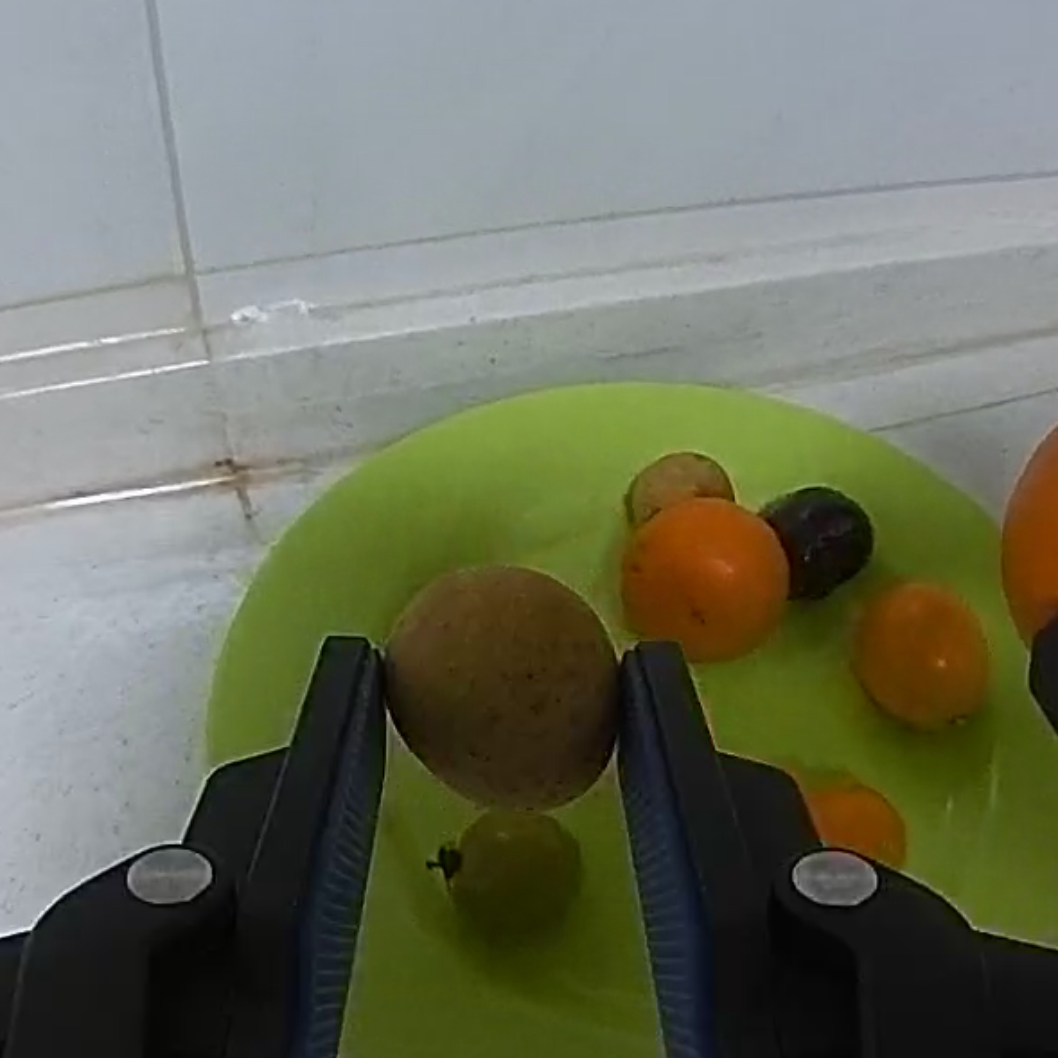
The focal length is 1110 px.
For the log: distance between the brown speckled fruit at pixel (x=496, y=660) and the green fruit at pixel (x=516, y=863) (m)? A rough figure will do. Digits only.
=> 0.12
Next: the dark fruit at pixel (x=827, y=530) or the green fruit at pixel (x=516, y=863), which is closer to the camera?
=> green fruit
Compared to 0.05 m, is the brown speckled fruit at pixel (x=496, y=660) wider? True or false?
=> False
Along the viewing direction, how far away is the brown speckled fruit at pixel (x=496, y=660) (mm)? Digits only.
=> 108
